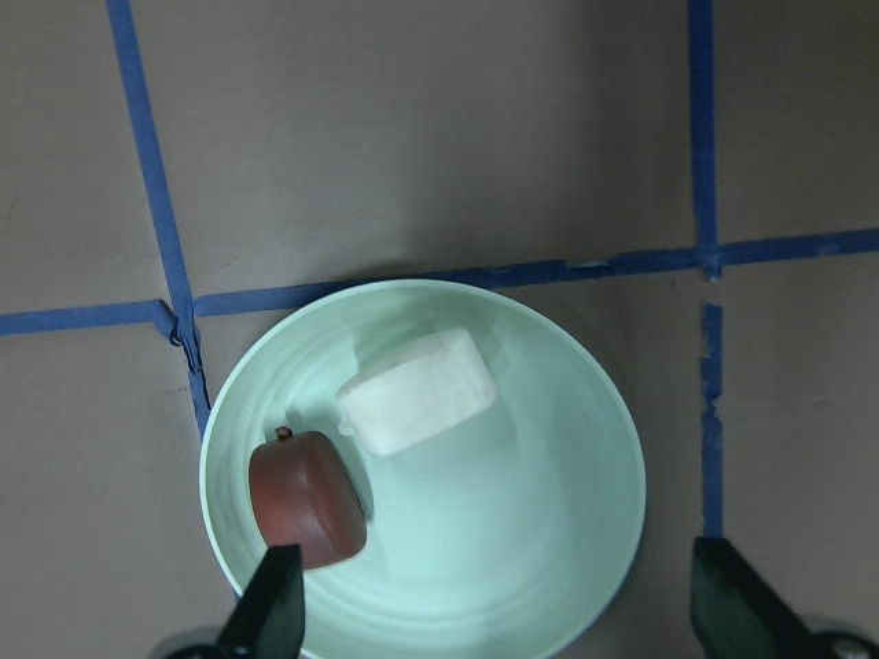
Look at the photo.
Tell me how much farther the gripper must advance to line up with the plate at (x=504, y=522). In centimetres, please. Roughly 14.8cm.
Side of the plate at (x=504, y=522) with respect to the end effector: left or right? Right.
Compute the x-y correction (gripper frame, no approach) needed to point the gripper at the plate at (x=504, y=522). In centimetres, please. Right 1.7cm / down 5.3cm.
